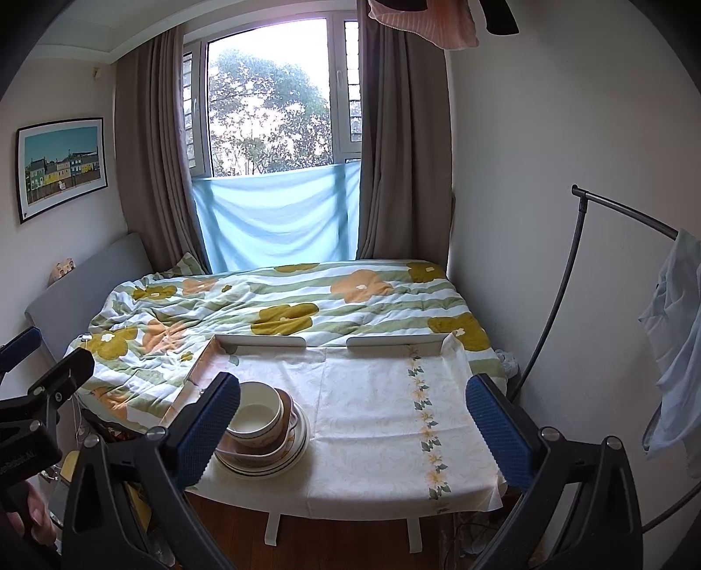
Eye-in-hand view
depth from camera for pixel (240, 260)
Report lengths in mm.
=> 1809mm
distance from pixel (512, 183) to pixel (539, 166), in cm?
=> 18.4cm
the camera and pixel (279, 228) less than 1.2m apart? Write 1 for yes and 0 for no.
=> 0
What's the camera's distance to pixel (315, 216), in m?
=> 1.715m
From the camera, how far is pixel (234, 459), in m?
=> 0.333m
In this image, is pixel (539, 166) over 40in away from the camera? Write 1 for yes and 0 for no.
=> 0
